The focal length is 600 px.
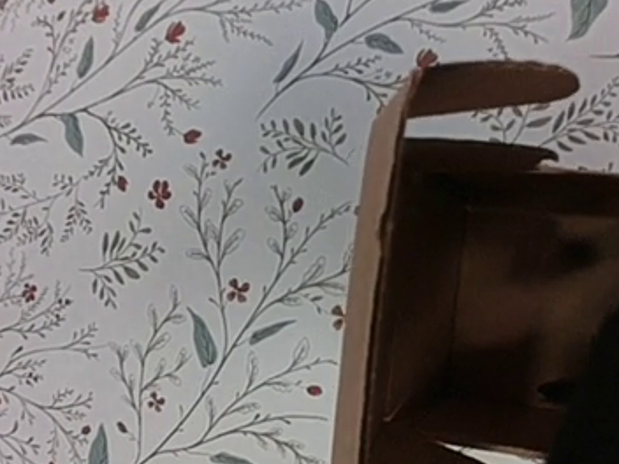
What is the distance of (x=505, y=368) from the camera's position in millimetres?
273

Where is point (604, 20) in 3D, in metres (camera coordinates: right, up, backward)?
(0.152, 0.111, -0.274)

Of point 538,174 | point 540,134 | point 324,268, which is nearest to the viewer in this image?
point 538,174

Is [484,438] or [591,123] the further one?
[591,123]

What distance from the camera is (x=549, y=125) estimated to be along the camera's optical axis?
0.917 feet

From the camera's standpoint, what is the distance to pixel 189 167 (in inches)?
13.79

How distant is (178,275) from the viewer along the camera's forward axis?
34.5 centimetres

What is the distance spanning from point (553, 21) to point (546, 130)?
0.199 feet

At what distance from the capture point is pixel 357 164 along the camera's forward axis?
0.31 m

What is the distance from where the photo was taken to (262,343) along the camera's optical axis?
0.32 metres

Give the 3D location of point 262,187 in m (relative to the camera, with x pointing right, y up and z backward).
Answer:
(-0.026, 0.025, -0.331)

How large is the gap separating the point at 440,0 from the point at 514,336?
0.18 metres

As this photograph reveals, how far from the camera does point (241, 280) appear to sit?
330 millimetres

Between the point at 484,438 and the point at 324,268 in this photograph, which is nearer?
the point at 484,438

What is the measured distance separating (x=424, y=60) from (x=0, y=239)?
320mm

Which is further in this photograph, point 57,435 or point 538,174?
point 57,435

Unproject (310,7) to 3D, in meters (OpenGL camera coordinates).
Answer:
(-0.001, 0.130, -0.334)

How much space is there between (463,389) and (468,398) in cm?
1.1

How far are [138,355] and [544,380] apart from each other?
231 millimetres

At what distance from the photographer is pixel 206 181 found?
345 millimetres

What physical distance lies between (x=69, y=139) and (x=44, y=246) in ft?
0.25

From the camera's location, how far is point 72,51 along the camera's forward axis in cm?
39.9

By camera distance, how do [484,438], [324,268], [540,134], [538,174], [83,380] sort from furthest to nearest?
[83,380] > [324,268] > [540,134] > [538,174] > [484,438]
